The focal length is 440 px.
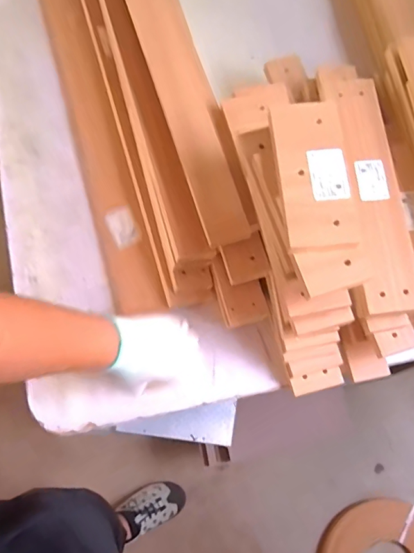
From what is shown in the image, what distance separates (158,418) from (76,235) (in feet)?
1.370

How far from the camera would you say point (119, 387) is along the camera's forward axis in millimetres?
631

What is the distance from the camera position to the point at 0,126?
2.641 ft

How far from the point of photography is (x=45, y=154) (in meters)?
0.797

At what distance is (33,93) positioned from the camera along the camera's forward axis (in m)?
0.826

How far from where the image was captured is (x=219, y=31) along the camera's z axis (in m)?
0.897

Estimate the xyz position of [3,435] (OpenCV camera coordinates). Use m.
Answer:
(-0.599, 0.474, 1.270)

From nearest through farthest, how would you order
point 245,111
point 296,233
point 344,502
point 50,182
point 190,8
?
point 296,233, point 245,111, point 50,182, point 190,8, point 344,502

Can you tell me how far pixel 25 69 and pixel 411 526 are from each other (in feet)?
4.777

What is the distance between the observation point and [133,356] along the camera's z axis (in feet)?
1.745

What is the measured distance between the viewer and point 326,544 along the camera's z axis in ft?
3.928

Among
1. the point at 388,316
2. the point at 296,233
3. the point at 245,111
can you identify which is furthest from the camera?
the point at 245,111

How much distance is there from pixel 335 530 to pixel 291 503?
0.522 ft

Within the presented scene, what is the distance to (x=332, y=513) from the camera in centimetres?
120.8

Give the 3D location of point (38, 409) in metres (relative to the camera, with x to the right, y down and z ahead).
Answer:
(-0.242, 0.195, 0.624)

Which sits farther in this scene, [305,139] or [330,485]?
[330,485]

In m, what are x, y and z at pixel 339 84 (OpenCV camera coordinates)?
(0.198, -0.275, 0.696)

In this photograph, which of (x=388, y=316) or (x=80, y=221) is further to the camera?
(x=80, y=221)

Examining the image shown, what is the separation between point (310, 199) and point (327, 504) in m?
1.082

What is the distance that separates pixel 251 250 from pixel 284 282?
0.117 metres

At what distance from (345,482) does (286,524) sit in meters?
0.221

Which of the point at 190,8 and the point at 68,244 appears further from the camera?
the point at 190,8

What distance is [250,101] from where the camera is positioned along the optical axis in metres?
0.690
